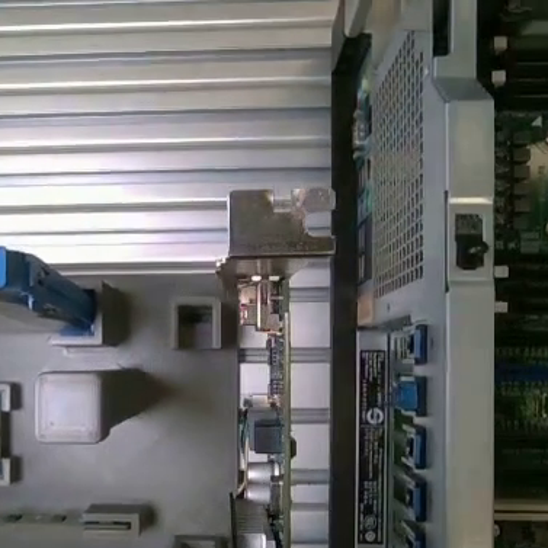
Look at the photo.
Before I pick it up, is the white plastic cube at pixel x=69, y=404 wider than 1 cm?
yes

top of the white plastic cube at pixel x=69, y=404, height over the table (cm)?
15 cm

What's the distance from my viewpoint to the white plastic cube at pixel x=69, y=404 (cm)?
23 cm

